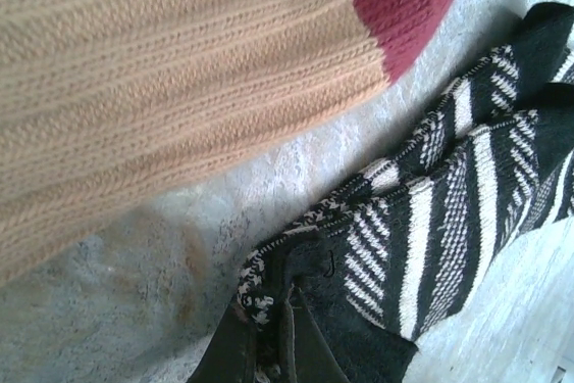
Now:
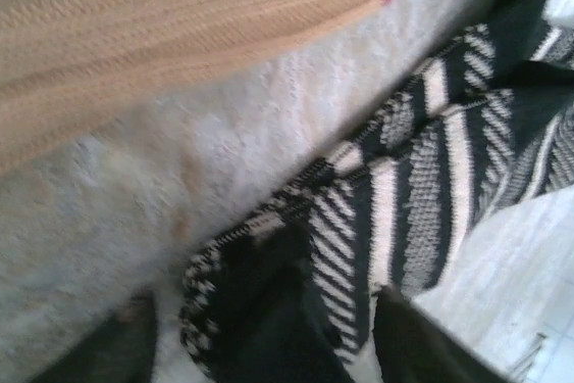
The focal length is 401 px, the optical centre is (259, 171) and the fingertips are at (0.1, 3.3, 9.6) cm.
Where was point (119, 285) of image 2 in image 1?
[121, 377]
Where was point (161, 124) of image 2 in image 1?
[163, 212]
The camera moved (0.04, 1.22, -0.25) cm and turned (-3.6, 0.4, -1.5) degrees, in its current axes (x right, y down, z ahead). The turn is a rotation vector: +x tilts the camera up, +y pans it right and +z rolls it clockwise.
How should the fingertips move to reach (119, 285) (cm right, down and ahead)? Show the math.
Match in image 1: (121, 377)
Lens distortion: small
With the camera's turn undone = (121, 377) rotated by (3.6, -0.4, 1.5) degrees = (117, 343)
Shift in y = 343 − 285 = 58 px
Pixels from centre = 343 − 171 = 172 px
Depth = (focal length × move down − pixels from centre × move ahead) ÷ shift = (401 × 1.22 − 172 × (-0.25)) ÷ 58 = (489.22 − (-43)) ÷ 58 = 532.22 ÷ 58 = 9.2 cm
Right of the camera = (x − centre x) × depth ÷ focal length = (119 − 259) × 9.2 ÷ 401 = -3.2 cm
Down from the camera = (y − centre y) × depth ÷ focal length = (285 − 171) × 9.2 ÷ 401 = 2.6 cm
Offset = (right, down, depth) − fingertips = (-3.2, 2.6, 9.2) − (0.1, 3.3, 9.6) = (-3.3, -0.7, -0.4) cm
Is that point where the fingertips would close? maybe
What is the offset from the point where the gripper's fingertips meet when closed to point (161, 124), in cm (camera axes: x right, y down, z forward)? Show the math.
Match in image 1: (163, 212)
Lens distortion: small
With the camera's turn undone = (163, 212) rotated by (3.6, -0.4, 1.5) degrees = (160, 184)
Shift in y = 184 − 124 = 60 px
Pixels from centre = 184 − 171 = 13 px
Depth = (focal length × move down − pixels from centre × move ahead) ÷ shift = (401 × 1.22 − 13 × (-0.25)) ÷ 60 = (489.22 − (-3.25)) ÷ 60 = 492.47 ÷ 60 = 8.2 cm
Right of the camera = (x − centre x) × depth ÷ focal length = (161 − 259) × 8.2 ÷ 401 = -2.0 cm
Down from the camera = (y − centre y) × depth ÷ focal length = (124 − 171) × 8.2 ÷ 401 = -1.0 cm
Offset = (right, down, depth) − fingertips = (-2.0, -1.0, 8.2) − (0.1, 3.3, 9.6) = (-2.1, -4.3, -1.4) cm
Is that point where the fingertips would close? no
